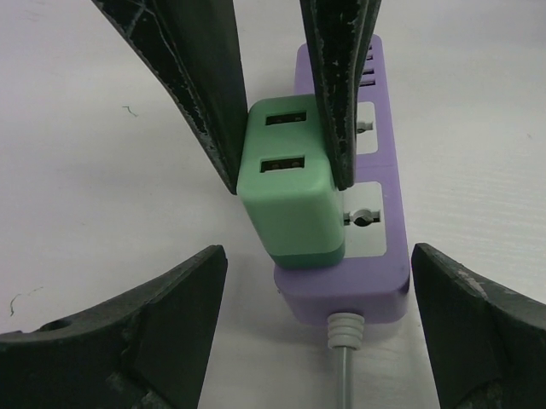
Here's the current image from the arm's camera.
So how far away from us is the purple power strip near (359, 287) in this picture, in centimeters? Just the number.
12.6
Looking at the image, is the purple power strip near (359, 287) situated on the gripper's left or right?
right
How far left or right of the fingertips is the teal plug near (289, 195), in centimeters?
left: 0.7
